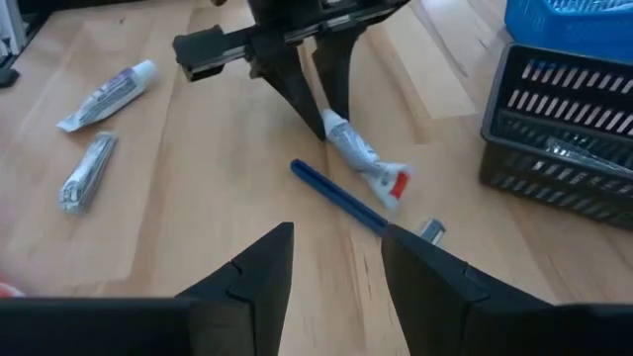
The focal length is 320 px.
Q: How much should the end effector move right or left, up or down, and forward or back to get to the white tube at (x=129, y=84)? Reply in plain English.
A: 7.2 in left, 1.4 in up and 8.4 in forward in the hand's frame.
Q: How much should the end effector move right or left, up or down, and forward or back to get to the blue bin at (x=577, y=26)? Tell me briefly.
A: About 8.1 in right, 3.2 in up and 7.7 in forward.
